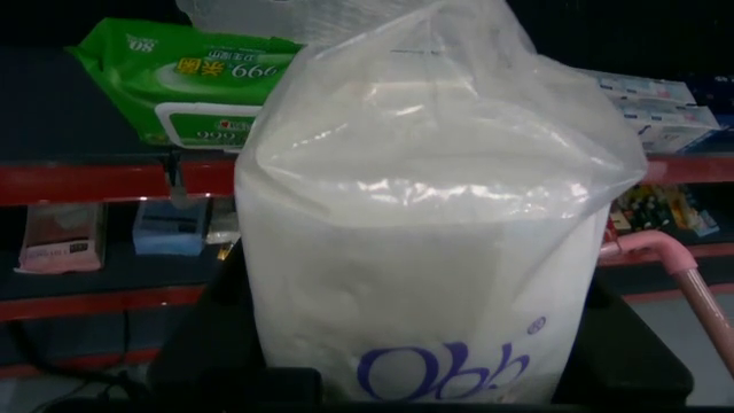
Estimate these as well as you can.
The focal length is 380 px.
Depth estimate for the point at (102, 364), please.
1.014 m

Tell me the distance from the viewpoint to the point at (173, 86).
0.271 m

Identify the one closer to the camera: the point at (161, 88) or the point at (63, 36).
the point at (161, 88)

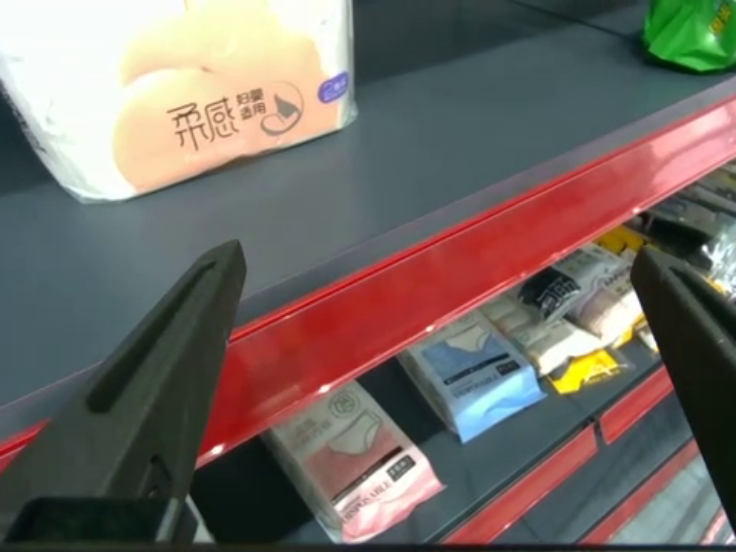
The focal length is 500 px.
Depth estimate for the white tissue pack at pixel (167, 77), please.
0.226 m

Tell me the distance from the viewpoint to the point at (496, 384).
0.609 m

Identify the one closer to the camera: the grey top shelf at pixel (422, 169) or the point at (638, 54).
the grey top shelf at pixel (422, 169)

